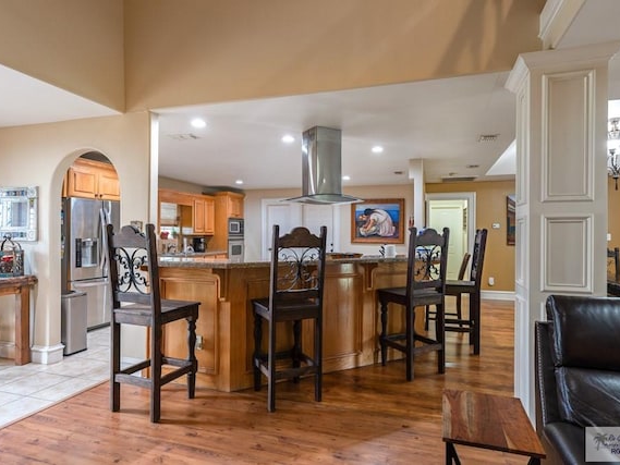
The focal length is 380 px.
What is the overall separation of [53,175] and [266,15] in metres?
2.42

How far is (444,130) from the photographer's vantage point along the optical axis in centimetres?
368

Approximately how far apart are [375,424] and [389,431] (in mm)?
114

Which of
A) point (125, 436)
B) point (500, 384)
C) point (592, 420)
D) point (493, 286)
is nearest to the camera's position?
point (592, 420)

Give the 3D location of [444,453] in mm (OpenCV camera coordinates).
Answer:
(741, 1222, 2064)

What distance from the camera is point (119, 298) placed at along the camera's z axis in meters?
2.53

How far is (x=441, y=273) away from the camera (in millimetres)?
3249

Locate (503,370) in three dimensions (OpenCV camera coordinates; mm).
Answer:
(1713, 1221, 3285)

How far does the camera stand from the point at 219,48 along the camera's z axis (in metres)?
3.00

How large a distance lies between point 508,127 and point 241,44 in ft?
8.41

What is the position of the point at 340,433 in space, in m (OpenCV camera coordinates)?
(0.18, 1.21, 2.26)

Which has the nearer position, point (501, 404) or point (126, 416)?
point (501, 404)

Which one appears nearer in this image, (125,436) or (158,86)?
(125,436)

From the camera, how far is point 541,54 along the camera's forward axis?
2.13 meters

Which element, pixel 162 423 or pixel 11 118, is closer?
pixel 162 423

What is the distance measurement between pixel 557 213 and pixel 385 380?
1828 millimetres

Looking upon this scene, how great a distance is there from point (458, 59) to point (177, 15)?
7.43 feet

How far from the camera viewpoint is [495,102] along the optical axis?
2.89 m

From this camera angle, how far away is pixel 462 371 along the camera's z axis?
3285mm

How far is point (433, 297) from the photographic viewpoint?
126 inches

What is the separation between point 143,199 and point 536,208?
289 cm

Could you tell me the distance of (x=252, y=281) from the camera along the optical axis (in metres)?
2.96

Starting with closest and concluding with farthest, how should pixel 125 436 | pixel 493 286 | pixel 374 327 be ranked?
pixel 125 436, pixel 374 327, pixel 493 286
